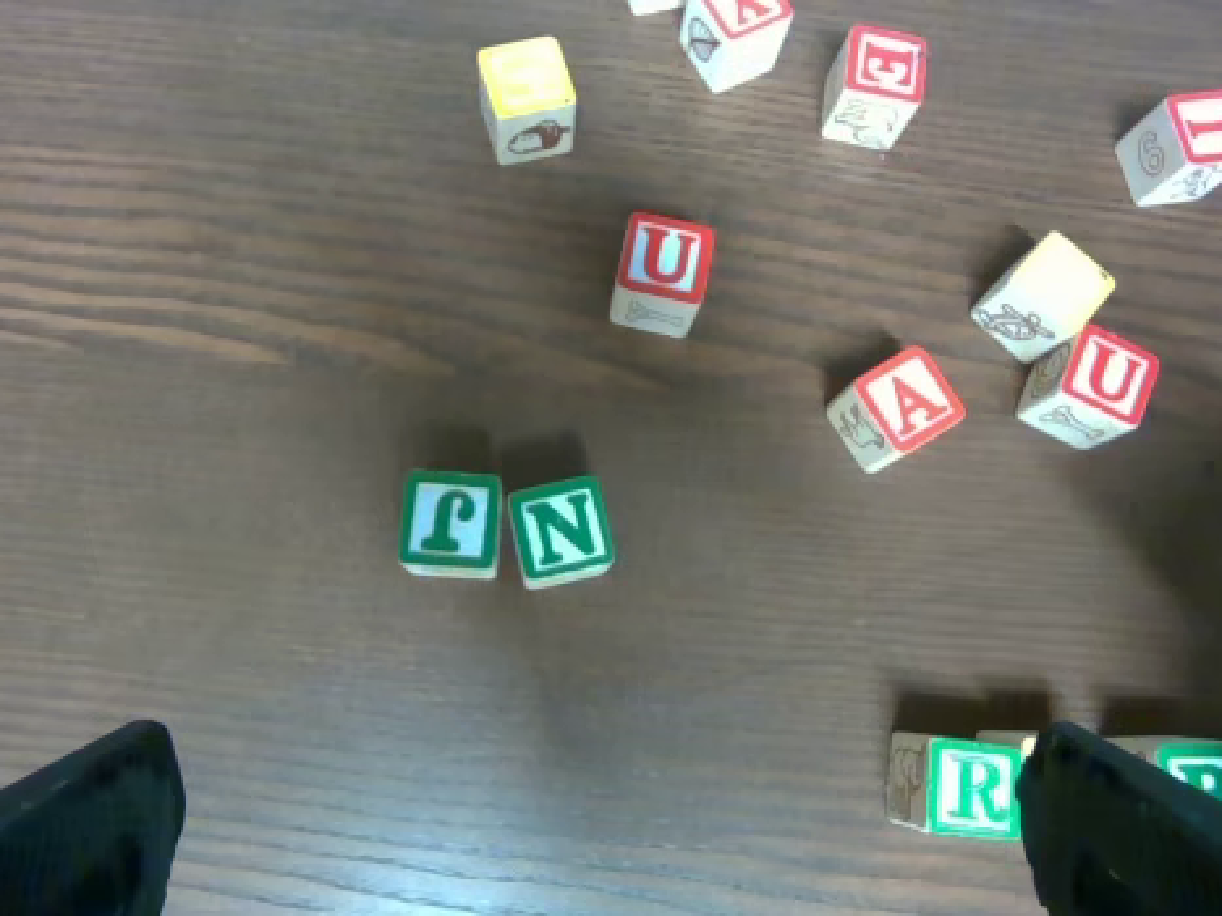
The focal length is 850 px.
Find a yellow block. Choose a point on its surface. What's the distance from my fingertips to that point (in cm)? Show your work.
Where the fingertips would meet: pixel (583, 773), depth ≈ 9.5 cm
Yellow block: pixel (524, 69), depth ≈ 30.6 cm
Forward = object depth − fingertip depth = 30.6 − 9.5 = 21.1 cm
Right of the fingertips ≈ -2.4 cm
Down from the fingertips ≈ -17.9 cm
Straight-line distance = √(forward² + right² + down²) = √(21.1² + (-2.4)² + (-17.9)²) = 27.8 cm
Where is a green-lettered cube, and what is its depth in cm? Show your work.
Pixel: (448, 519)
Edge pixels: (448, 577), (453, 473)
Size in the image = √((453 − 448)² + (577 − 473)²) = 104 px
Actual size ≈ 3.3 cm
Depth = focal length × actual size / size in the image = 850 × 3.3 / 104 = 27.0 cm
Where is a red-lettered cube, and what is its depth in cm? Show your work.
Pixel: (896, 406)
Edge pixels: (847, 442), (942, 378)
Size in the image = √((942 − 847)² + (442 − 378)²) = 115 px
Actual size ≈ 3.8 cm
Depth = focal length × actual size / size in the image = 850 × 3.8 / 115 = 28.1 cm
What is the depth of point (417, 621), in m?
0.289
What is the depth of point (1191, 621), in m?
0.308
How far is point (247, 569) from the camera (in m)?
0.289
